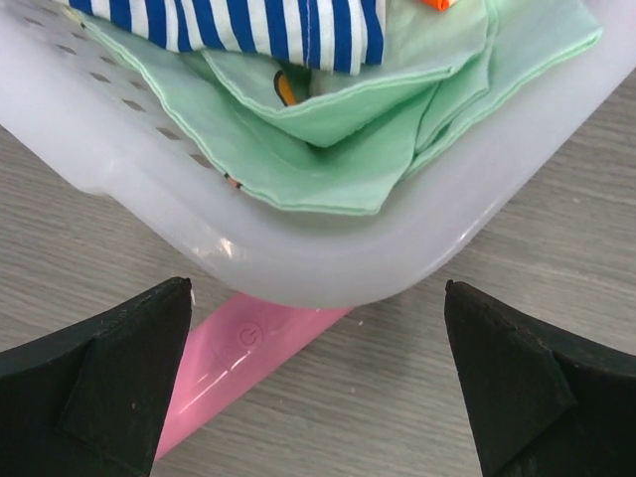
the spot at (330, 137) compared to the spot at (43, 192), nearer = The spot at (330, 137)
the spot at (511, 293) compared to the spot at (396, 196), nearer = The spot at (396, 196)
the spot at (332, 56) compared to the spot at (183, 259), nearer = The spot at (332, 56)
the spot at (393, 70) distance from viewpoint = 13cm
